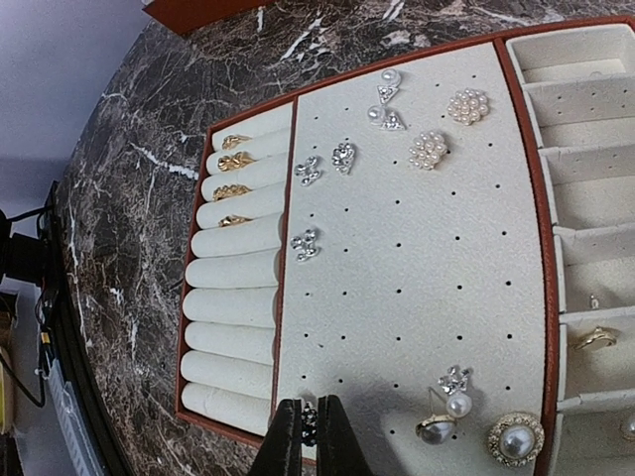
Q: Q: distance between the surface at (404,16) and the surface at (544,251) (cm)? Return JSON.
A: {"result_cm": 14.6}
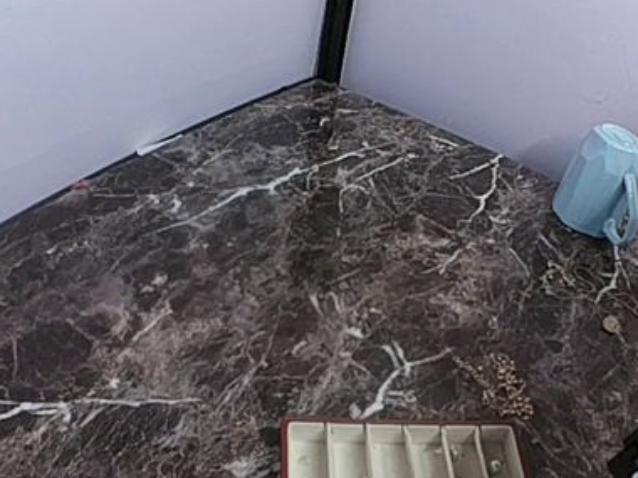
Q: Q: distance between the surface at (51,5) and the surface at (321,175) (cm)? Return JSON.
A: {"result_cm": 32.8}
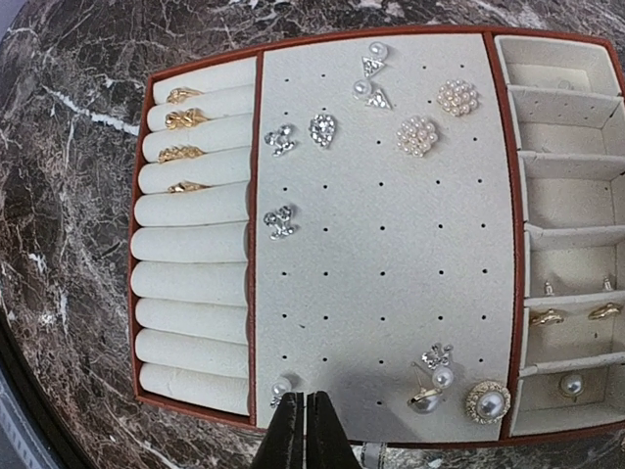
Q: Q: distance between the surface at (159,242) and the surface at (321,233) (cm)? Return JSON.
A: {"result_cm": 6.8}
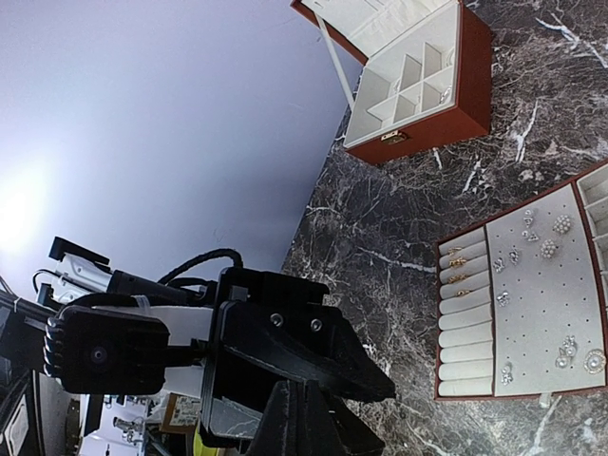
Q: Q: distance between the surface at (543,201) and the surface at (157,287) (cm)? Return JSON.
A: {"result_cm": 30.1}
